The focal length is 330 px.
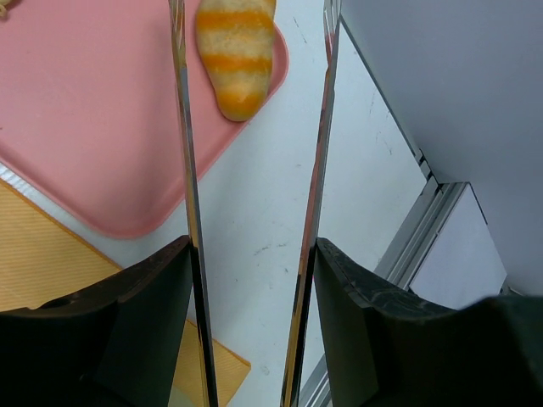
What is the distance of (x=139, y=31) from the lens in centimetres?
23.3

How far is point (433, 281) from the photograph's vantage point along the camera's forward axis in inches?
18.01

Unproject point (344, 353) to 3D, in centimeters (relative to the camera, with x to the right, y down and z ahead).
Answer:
(2.1, 3.9, 8.9)

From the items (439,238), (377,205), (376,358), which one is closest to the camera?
(376,358)

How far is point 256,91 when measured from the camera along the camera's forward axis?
0.828 ft

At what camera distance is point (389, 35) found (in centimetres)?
37.0

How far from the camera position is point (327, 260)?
11.4 cm

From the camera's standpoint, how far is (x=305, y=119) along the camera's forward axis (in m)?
0.324

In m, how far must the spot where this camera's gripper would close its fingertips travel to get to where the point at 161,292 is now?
0.054

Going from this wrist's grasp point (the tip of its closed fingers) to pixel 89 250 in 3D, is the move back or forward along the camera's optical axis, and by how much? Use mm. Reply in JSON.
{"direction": "forward", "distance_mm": 75}

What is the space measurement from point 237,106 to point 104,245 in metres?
0.139

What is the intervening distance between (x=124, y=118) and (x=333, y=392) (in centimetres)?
21.2

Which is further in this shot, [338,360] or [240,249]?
[240,249]

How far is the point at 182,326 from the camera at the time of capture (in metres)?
0.130

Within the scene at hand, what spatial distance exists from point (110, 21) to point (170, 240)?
0.158 meters

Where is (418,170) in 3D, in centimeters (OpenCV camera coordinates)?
(20.1, -4.8, 43.3)

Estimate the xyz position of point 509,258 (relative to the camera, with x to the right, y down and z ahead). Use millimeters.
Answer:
(418, 88, 564)

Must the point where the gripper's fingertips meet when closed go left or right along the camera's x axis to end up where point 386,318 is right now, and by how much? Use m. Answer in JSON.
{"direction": "right", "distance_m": 0.027}

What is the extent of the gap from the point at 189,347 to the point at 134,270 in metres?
0.191

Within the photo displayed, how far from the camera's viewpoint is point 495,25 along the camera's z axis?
0.321 metres

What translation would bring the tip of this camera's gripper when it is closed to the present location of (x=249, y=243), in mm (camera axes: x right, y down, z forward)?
(-8, 16, 146)

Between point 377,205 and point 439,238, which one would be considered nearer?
point 377,205

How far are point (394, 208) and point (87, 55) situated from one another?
351 mm

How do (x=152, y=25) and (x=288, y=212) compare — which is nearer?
(x=152, y=25)

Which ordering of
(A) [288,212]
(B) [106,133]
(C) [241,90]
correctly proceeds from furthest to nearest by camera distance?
1. (A) [288,212]
2. (C) [241,90]
3. (B) [106,133]

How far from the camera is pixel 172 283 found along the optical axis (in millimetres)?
115

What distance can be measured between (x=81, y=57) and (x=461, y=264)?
53.8cm
